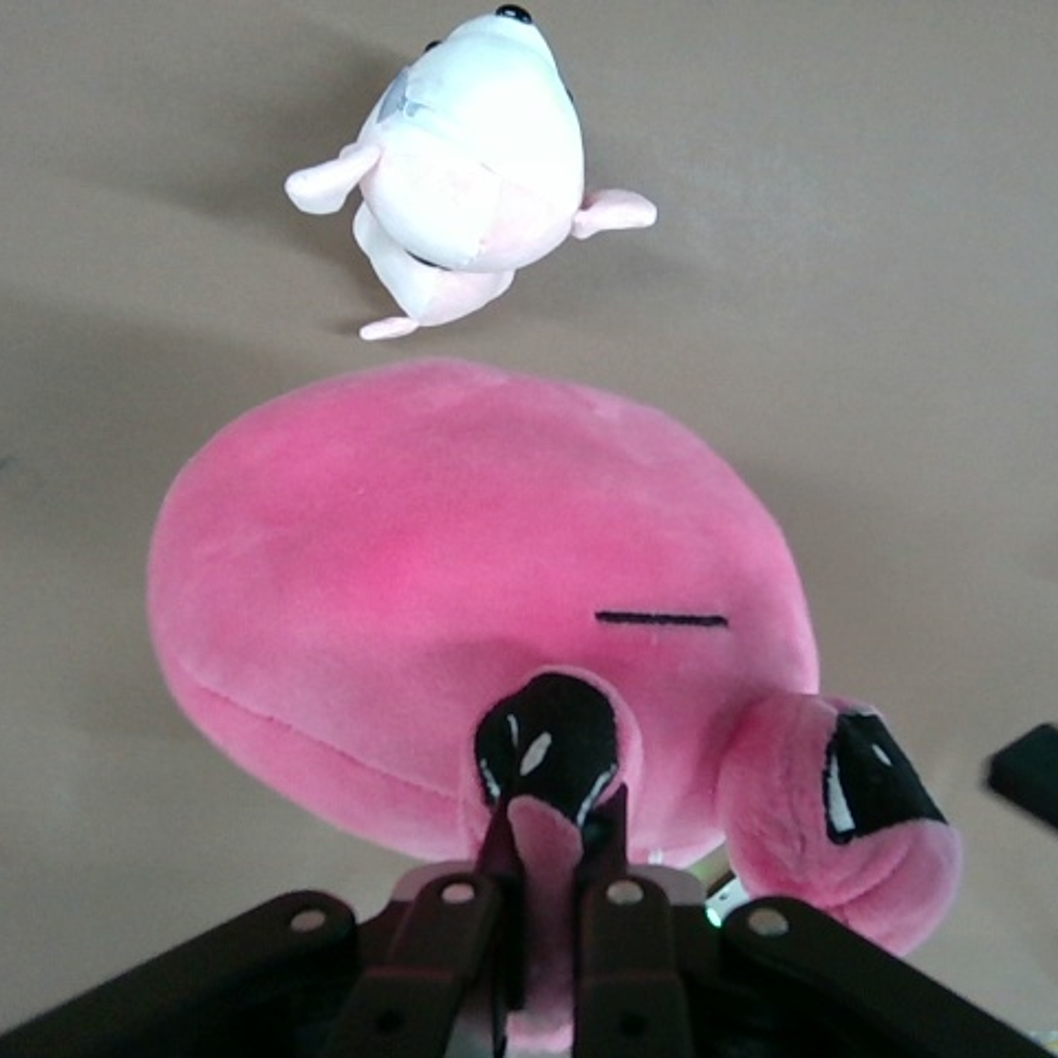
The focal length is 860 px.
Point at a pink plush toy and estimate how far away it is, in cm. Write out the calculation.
Location: (455, 589)
Edge pixels: (403, 852), (755, 500)
Size in pixels = √((755 - 403)² + (852 - 500)²) = 498 px
Physical size ≈ 11.6 cm
Distance from the camera = focal length · physical size / size in pixels = 860 · 11.6 / 498 = 20.0 cm
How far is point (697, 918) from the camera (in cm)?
12.1
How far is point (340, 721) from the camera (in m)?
0.183
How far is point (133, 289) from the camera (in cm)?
48.0
